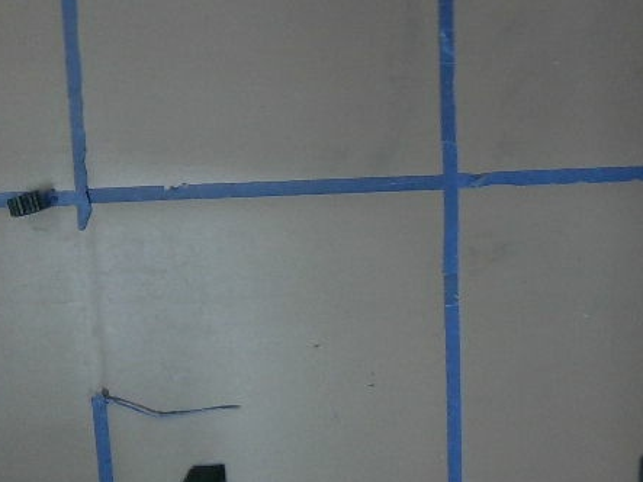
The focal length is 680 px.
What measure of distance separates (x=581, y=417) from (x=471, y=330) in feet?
0.330

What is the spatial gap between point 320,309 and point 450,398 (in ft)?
0.363

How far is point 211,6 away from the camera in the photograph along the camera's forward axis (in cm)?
44.2

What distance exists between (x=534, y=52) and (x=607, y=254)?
0.471ft

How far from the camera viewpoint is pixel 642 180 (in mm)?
434

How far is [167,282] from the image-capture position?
18.58 inches

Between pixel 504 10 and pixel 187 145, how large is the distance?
225 mm

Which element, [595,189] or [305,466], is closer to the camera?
[595,189]

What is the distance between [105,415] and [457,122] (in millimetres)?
318

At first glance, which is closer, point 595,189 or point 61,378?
point 595,189

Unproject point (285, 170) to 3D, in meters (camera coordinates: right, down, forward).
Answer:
(-0.024, -0.047, 0.454)

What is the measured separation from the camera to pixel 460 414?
0.468 meters

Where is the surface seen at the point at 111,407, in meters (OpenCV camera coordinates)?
(-0.147, 0.116, 0.489)

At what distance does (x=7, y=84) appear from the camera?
0.461m

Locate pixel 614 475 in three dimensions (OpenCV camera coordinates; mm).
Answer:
(208, 167, 465)

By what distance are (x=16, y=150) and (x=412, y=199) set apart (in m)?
0.266

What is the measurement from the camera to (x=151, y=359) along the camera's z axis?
481 mm

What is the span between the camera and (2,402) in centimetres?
49.5

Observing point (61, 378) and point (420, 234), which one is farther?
point (61, 378)

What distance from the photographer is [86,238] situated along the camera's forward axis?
472 mm

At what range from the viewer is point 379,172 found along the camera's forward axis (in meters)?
0.448
